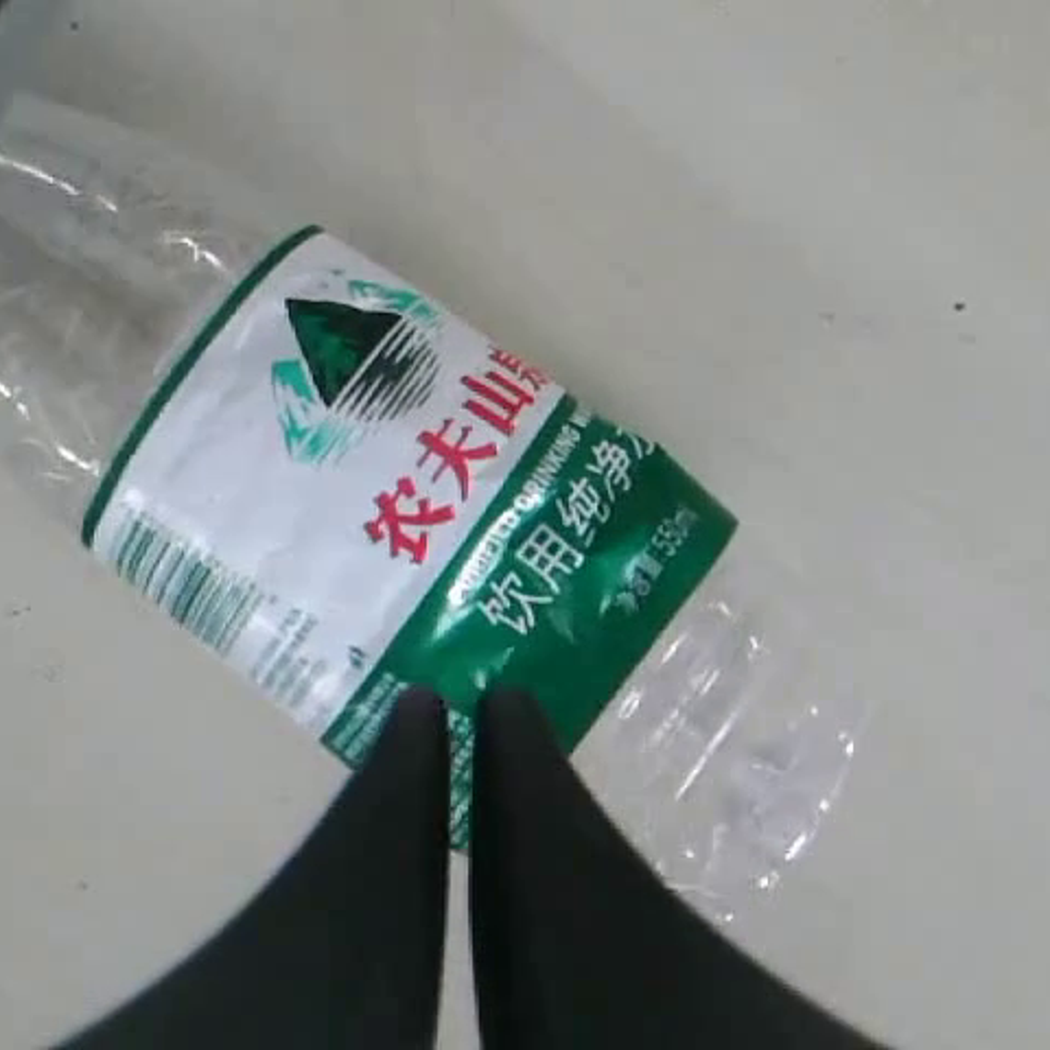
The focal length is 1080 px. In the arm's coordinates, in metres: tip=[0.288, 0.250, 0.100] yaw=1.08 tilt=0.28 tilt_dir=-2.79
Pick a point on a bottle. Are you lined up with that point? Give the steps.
Bottle: pixel (348, 486)
Where the gripper would land: (523, 630)
Error right in the image ≈ -0.030 m
Error up in the image ≈ 0.022 m
Image right, in the arm's axes = (cos(yaw), sin(yaw)) = (cos(1.08), sin(1.08)) = (0.471, 0.882)
Image up, in the arm's axes = (-sin(yaw), cos(yaw)) = (-0.882, 0.471)
Move = error right × image right + error up × image up = -0.030 × (0.471, 0.882) + 0.022 × (-0.882, 0.471) = (-0.034, -0.016) m
Target = tip + move = (0.288, 0.250) + (-0.034, -0.016) = (0.254, 0.234) m
Distance to move = √((-0.034)² + (-0.016)²) = 0.038 m
Lined up (within 0.02 m)? 0.038 ≥ 0.02, so no
